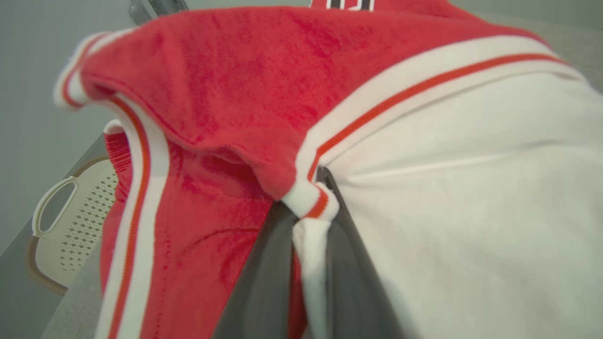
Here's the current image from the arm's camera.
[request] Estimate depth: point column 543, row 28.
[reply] 18.9 cm
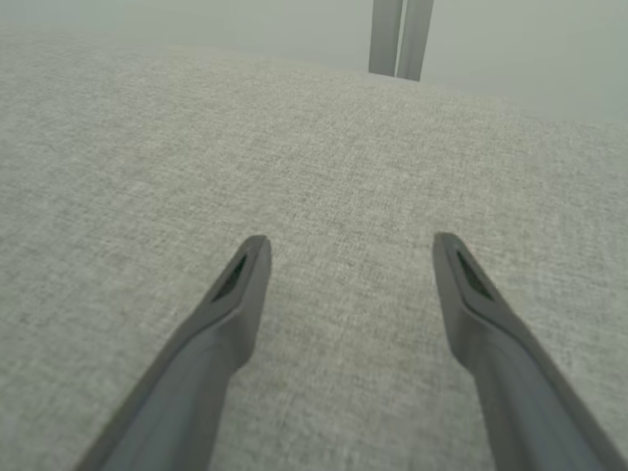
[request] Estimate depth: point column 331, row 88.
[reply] 21.6 cm
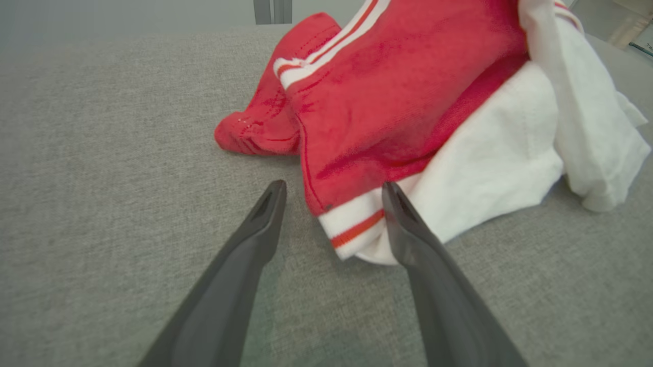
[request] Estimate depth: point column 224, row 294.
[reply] 6.2 cm
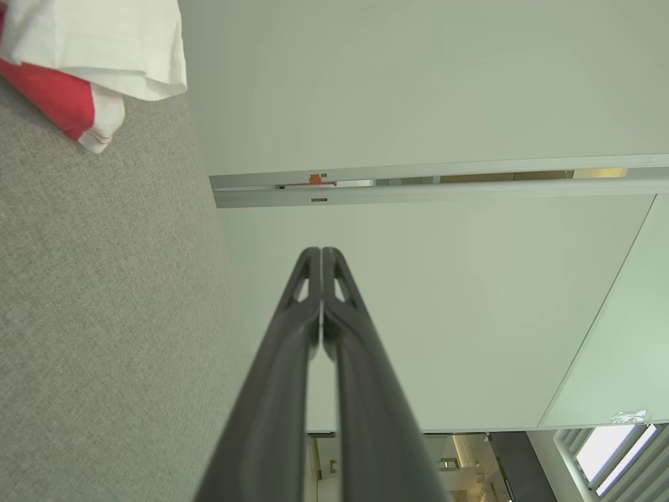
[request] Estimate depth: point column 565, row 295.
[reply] 91.3 cm
